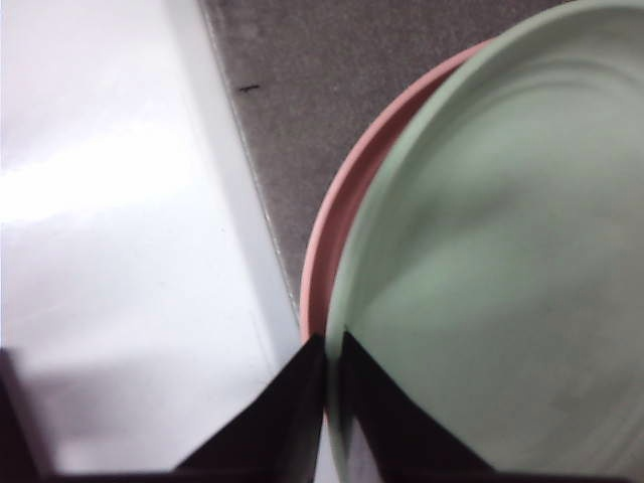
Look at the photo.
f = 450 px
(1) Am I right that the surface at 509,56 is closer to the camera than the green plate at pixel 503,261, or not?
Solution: Yes.
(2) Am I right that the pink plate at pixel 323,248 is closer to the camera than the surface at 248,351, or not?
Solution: Yes.
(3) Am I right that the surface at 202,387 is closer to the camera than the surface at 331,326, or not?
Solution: No.
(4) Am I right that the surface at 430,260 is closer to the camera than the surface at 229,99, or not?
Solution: Yes.
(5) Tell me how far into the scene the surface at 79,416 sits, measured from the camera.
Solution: 0.197 meters.
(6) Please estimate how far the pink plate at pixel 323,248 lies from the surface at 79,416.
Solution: 0.135 meters.
